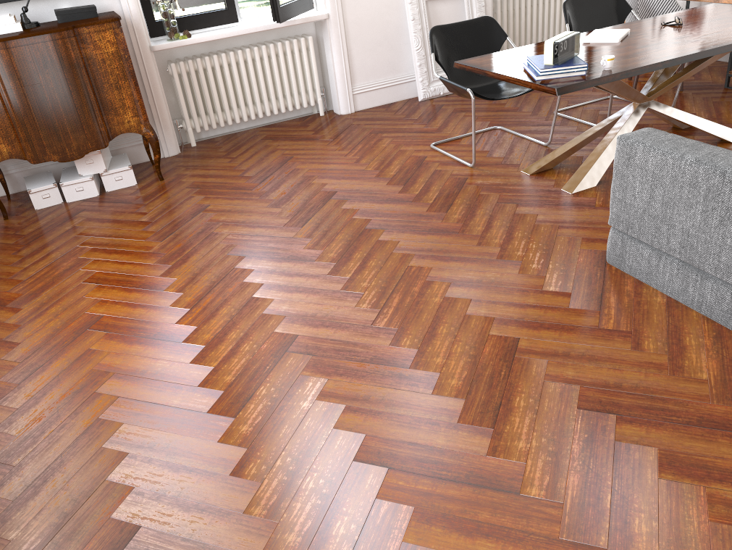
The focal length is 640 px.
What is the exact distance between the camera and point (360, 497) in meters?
2.09

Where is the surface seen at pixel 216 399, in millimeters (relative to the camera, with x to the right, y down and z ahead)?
(-610, 510, 2616)

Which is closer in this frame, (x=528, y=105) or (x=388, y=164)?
(x=388, y=164)

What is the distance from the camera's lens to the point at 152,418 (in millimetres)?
2560

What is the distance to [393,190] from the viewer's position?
14.3ft

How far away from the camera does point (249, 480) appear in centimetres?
221

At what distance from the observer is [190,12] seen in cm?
551

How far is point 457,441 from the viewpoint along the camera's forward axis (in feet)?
7.40

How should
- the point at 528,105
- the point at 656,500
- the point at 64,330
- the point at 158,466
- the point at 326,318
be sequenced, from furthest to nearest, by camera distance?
the point at 528,105 → the point at 64,330 → the point at 326,318 → the point at 158,466 → the point at 656,500

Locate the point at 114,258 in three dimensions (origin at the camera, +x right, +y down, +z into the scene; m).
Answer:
(-1.54, -0.10, 3.93)

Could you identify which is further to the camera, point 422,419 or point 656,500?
point 422,419

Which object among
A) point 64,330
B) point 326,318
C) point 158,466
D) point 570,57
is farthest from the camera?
point 570,57

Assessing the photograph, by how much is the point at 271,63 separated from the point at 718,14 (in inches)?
141

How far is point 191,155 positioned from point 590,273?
12.2 ft

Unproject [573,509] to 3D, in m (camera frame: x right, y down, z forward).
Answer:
(0.64, 0.72, 1.95)

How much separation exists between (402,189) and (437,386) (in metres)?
2.08

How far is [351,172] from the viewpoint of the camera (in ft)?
15.6

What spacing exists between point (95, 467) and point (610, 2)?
4956 millimetres

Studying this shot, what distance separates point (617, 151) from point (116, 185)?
3724mm

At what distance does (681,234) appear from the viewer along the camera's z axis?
2715mm

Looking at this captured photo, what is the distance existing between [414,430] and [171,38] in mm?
4295

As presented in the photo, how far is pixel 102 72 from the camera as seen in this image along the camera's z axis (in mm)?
4585

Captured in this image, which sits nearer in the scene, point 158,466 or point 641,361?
point 158,466
